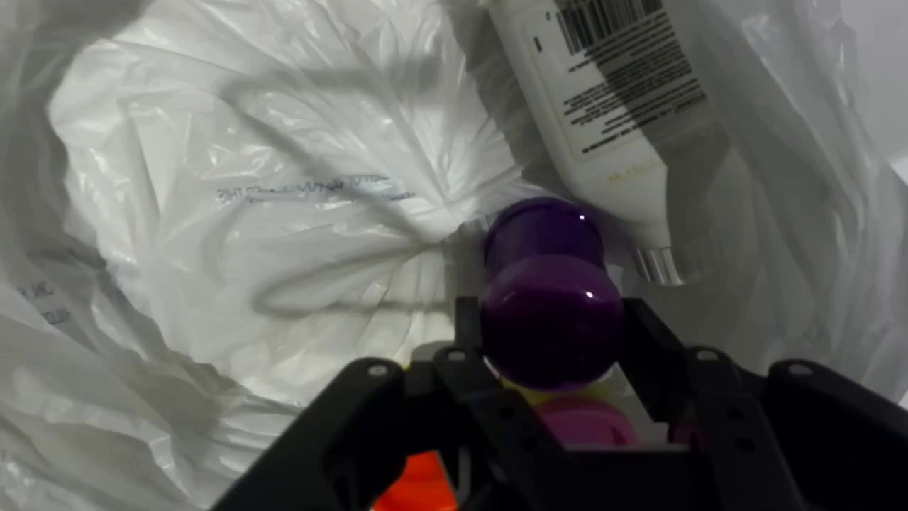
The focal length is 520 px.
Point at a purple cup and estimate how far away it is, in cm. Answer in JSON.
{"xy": [552, 301], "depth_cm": 14.3}
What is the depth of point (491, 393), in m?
0.103
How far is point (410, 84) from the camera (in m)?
0.171
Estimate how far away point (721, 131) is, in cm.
15.0
